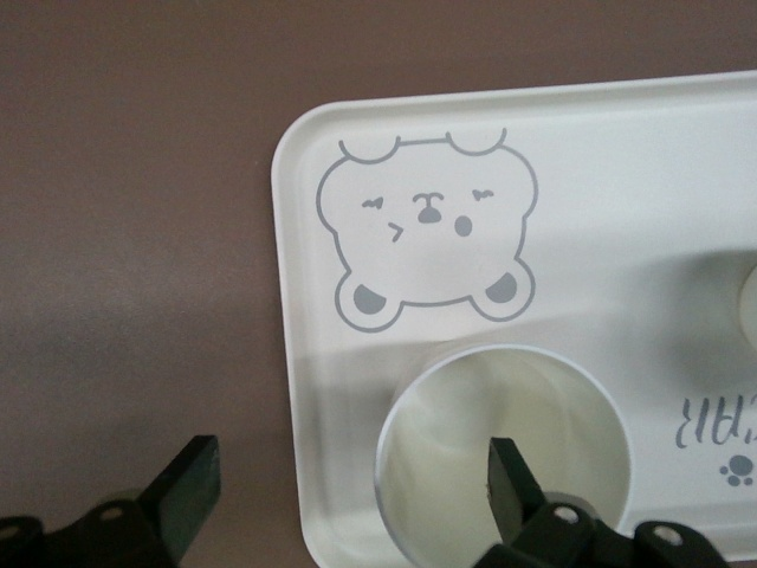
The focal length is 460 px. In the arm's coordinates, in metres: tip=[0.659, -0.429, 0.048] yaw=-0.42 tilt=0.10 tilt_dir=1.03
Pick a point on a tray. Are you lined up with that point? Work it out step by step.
Tray: at (615, 200)
Going straight down, the gripper lands at: (359, 422)
Gap right in the image ≈ 0.123 m
Gap up in the image ≈ 0.103 m
Image right, in the arm's axes = (cos(yaw), sin(yaw)) = (cos(-0.42), sin(-0.42)) = (0.913, -0.408)
Image up, in the arm's axes = (-sin(yaw), cos(yaw)) = (0.408, 0.913)
Move = gap right * image right + gap up * image up = 0.123 * (0.913, -0.408) + 0.103 * (0.408, 0.913) = (0.154, 0.044) m
New position = tip + move = (0.659, -0.429) + (0.154, 0.044) = (0.813, -0.385) m
Length of the move = sqrt(0.154^2 + 0.044^2) = 0.160 m
Lined up (within 0.02 m)? 0.160 >= 0.02, so no
